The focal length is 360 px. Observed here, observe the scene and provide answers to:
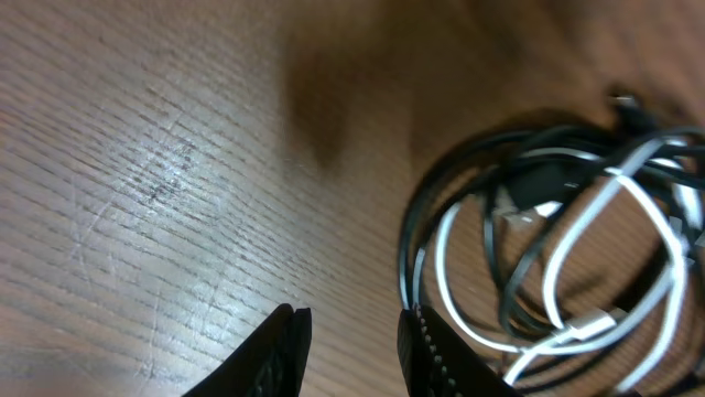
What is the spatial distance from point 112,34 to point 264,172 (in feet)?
0.20

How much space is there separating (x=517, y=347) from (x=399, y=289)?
6.7 centimetres

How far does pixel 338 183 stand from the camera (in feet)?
0.44

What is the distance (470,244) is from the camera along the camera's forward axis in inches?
6.05

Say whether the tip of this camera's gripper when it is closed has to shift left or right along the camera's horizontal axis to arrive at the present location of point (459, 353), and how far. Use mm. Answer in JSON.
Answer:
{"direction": "right", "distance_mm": 21}

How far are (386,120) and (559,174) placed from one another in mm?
68

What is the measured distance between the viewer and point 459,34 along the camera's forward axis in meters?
0.12

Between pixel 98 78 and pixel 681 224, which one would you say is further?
pixel 681 224

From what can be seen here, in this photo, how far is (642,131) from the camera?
0.478ft

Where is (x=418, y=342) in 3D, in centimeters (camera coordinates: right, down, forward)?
(1.5, 3.3, 8.2)

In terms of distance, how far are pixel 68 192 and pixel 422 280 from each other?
0.14 metres

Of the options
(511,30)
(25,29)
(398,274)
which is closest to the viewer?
(25,29)

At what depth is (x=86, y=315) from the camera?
136 millimetres

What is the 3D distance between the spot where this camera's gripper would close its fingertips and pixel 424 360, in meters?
0.02

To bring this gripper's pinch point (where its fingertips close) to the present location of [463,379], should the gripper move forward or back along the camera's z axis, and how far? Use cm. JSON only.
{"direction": "back", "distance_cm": 3.6}

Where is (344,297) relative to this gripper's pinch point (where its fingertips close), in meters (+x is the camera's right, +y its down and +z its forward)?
(-0.004, 0.008, 0.057)

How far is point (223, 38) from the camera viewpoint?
11.0 centimetres

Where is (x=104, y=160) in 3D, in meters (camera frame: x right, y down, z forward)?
(-0.084, -0.013, 0.118)

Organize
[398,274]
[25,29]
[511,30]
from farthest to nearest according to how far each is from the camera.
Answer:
[398,274], [511,30], [25,29]

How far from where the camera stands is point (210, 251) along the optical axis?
0.14m

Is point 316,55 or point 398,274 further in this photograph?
point 398,274

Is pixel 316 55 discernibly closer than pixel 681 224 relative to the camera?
Yes

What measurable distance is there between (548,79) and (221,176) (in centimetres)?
12.6

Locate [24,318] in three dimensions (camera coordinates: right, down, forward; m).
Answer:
(-0.123, 0.044, 0.132)

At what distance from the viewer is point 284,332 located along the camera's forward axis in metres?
0.08

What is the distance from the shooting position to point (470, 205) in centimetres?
14.7

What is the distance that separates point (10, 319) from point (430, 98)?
0.17 metres
